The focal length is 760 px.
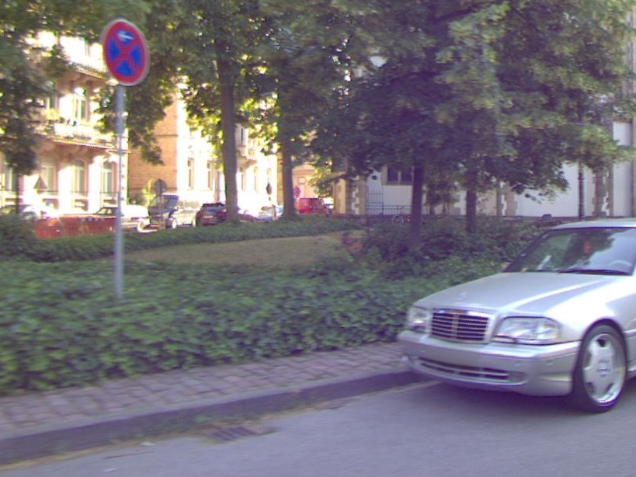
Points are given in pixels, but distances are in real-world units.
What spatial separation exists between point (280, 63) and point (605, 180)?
2269 centimetres

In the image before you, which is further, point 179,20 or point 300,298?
point 179,20

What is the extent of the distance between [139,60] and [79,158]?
4285cm

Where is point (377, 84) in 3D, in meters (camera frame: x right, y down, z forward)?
(0.89, -2.20, 11.23)

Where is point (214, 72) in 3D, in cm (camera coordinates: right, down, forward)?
(-393, -621, 3005)

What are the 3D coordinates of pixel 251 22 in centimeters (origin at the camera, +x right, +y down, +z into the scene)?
(-249, -792, 2915)

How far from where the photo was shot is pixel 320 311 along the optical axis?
791 cm

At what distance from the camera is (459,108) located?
10770 mm

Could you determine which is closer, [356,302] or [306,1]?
[356,302]

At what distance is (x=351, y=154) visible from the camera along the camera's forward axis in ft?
37.3

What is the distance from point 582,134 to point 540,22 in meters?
2.66

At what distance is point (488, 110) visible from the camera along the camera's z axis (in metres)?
9.01

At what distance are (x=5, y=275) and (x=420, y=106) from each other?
5.45 meters

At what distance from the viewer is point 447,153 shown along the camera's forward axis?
32.2ft

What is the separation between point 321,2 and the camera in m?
11.7

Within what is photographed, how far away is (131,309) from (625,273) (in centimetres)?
426

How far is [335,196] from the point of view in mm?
45086

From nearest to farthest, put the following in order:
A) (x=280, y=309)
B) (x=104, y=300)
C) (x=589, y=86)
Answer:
1. (x=104, y=300)
2. (x=280, y=309)
3. (x=589, y=86)

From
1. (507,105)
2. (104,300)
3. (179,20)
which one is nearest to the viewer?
(104,300)

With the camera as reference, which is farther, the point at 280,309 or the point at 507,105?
the point at 507,105

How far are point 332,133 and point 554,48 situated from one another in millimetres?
3423

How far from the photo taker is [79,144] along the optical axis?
4662 cm

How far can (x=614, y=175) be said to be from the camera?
32.9m
